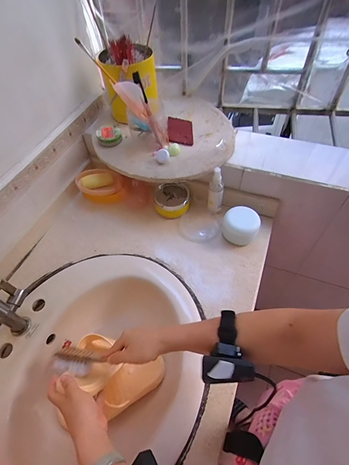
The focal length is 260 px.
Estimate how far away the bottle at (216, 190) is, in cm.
69.6
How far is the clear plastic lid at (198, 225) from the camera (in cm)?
74.4
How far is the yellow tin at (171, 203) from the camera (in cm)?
74.1
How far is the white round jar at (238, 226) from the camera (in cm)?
67.5
